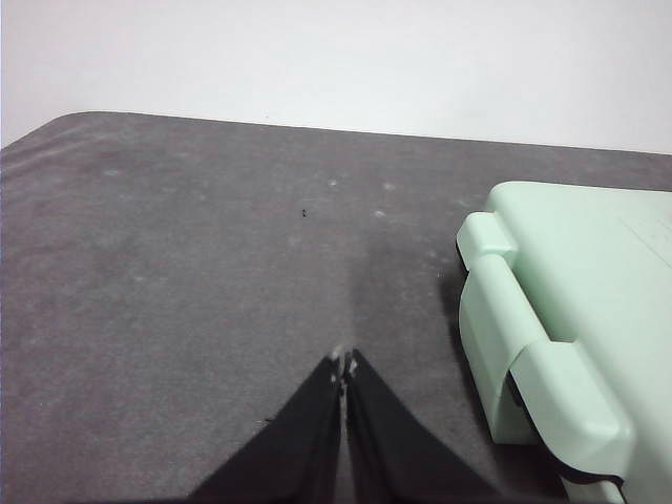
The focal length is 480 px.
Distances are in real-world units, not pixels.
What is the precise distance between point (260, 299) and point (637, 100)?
25.42 inches

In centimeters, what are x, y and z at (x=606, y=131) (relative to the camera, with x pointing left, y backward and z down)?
(-38.9, -71.1, -17.9)

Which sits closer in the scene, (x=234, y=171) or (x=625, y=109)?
(x=234, y=171)

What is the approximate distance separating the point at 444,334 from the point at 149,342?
7.49 inches

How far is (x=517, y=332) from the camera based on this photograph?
0.734 ft

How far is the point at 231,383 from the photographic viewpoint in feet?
0.896

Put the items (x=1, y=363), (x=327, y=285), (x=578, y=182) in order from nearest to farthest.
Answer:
(x=1, y=363) → (x=327, y=285) → (x=578, y=182)

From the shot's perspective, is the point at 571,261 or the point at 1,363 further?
the point at 1,363

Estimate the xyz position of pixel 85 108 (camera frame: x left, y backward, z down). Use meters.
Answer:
(0.358, -0.664, -0.199)

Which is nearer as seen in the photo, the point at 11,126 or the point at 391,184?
the point at 391,184

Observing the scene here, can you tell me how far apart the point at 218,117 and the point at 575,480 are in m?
0.624

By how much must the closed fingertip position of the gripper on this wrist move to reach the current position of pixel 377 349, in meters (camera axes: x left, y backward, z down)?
(-0.021, -0.183, 0.033)

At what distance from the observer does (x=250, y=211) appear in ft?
1.483

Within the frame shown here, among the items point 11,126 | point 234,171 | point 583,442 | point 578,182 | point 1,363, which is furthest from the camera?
point 11,126

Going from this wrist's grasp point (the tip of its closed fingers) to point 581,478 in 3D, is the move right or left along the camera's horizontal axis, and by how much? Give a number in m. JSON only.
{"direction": "right", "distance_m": 0.087}

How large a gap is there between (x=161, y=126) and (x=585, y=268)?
57.5 cm

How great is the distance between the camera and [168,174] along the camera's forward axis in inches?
20.06

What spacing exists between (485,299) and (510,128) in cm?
52.3

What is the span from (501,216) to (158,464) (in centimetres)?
23.8

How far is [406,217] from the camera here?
46.6 cm

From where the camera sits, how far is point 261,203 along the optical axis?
46.9 centimetres

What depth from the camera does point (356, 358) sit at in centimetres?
11.1

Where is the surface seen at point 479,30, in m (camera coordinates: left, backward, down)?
(-0.179, -0.635, -0.294)

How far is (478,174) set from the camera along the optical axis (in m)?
0.578

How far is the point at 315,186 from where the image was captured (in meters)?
0.514

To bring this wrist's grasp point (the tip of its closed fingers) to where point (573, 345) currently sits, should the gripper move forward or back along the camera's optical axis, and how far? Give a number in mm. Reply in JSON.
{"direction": "forward", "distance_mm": 83}

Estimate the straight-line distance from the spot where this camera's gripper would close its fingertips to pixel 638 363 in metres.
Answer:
0.131
